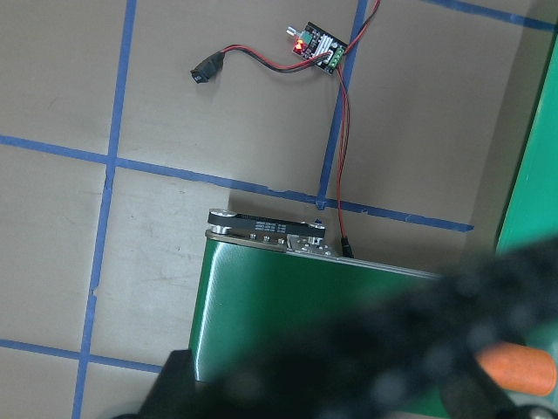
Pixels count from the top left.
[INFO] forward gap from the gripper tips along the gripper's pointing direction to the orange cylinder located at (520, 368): 219 millimetres
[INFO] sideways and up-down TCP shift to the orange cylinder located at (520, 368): 217 millimetres to the right, 120 millimetres down
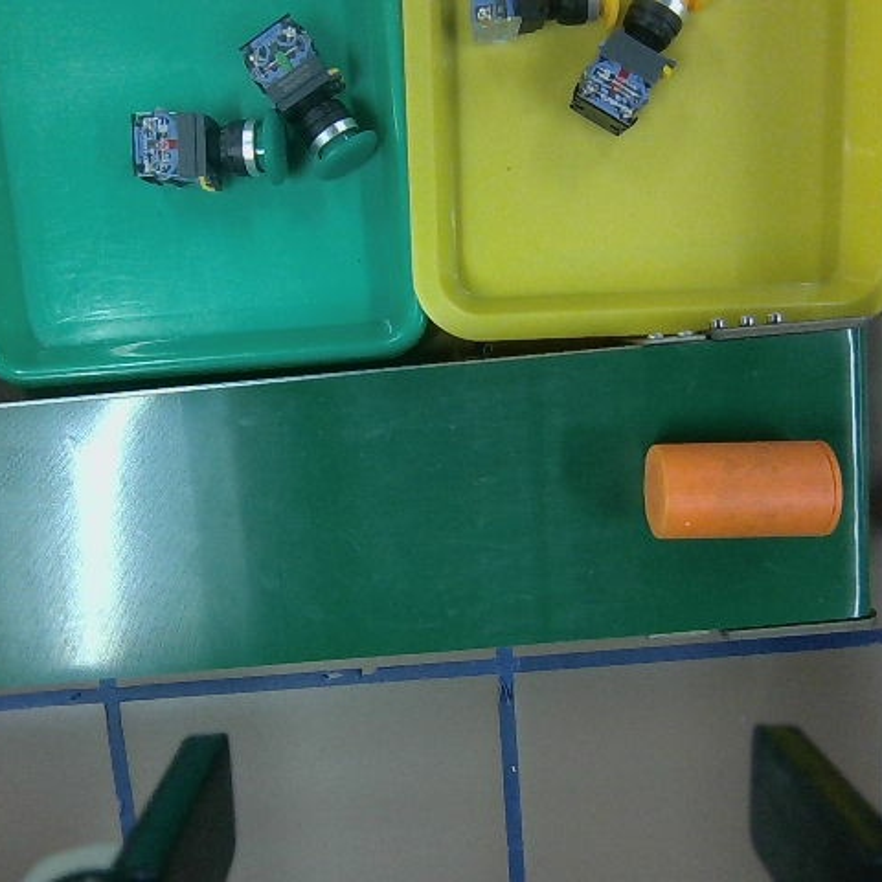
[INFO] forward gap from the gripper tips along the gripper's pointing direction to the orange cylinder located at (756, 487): 242 millimetres
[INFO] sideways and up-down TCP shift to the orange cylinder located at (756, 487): 143 millimetres to the right, 9 millimetres up
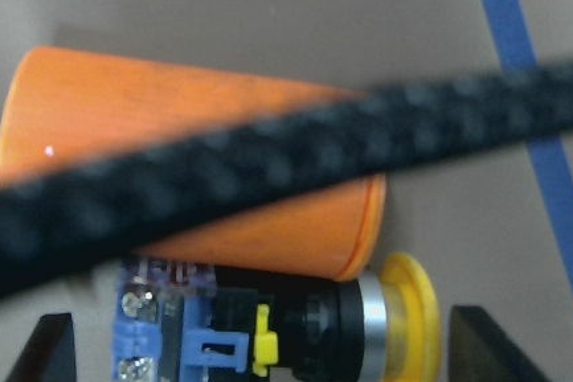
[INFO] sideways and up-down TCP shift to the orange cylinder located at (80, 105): 39 millimetres to the left, 61 millimetres up
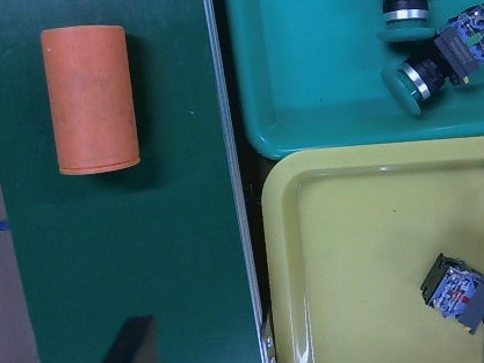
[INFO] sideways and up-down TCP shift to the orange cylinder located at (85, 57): 117 millimetres to the left, 83 millimetres up
